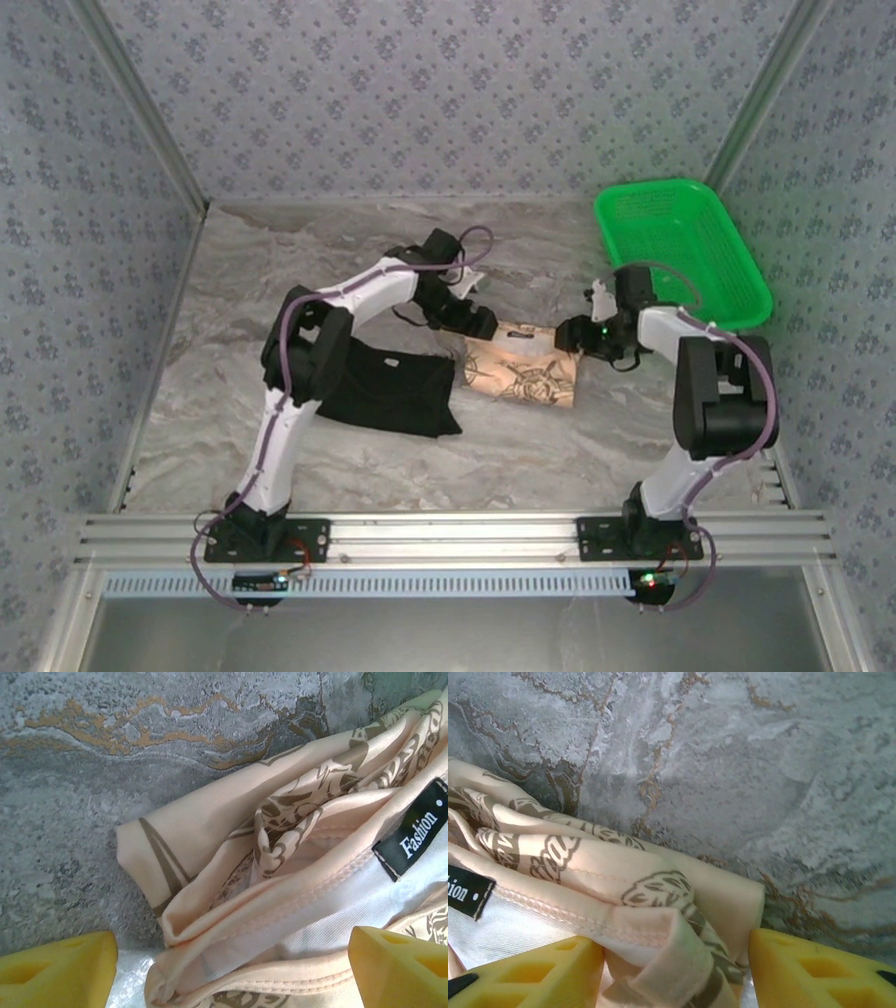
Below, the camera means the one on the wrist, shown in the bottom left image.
Operator: What is the distance that the fingertips are from the t-shirt at (210, 847) in m?
Robot: About 0.033 m.
